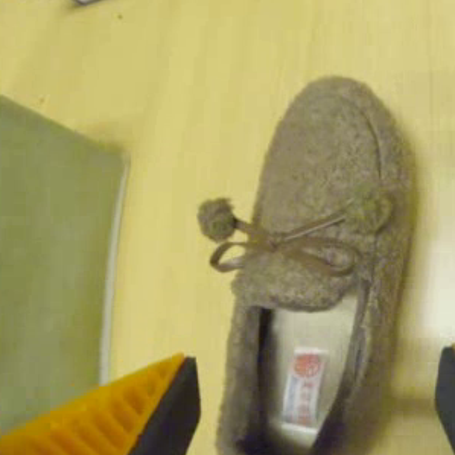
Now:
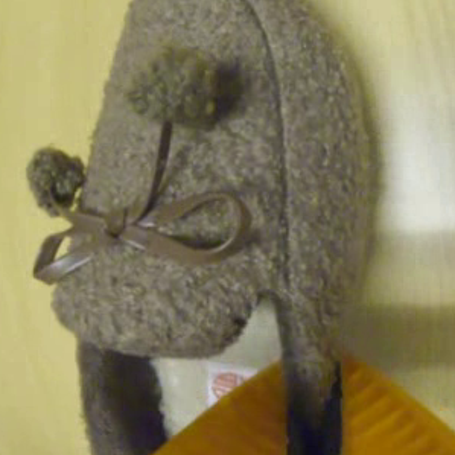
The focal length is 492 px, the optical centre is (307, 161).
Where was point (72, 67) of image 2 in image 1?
[420, 132]
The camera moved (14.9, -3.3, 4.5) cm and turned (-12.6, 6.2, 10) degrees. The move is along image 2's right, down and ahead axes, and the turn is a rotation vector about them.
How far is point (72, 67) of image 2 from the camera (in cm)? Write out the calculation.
Same point in image 1: (420, 132)
Lens distortion: too large to triangulate
Depth by eye ≈ 23.1 cm
